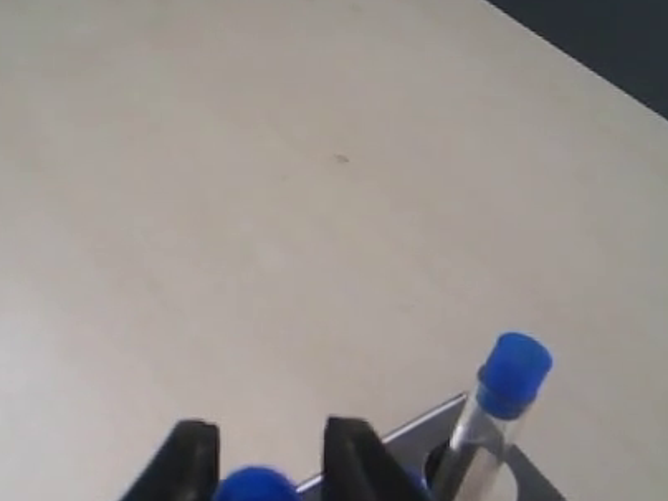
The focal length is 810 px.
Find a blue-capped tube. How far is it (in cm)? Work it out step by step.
Position in the image: (513, 376)
Edge pixels: (461, 412), (514, 438)
Size in the image = √((514 - 461)² + (438 - 412)²) = 59 px
True size ≈ 1.2 cm
Depth = focal length · true size / size in the image = 810 · 1.2 / 59 = 16.5 cm
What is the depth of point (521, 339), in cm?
16.8
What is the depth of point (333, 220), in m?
0.373
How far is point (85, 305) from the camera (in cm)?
32.3
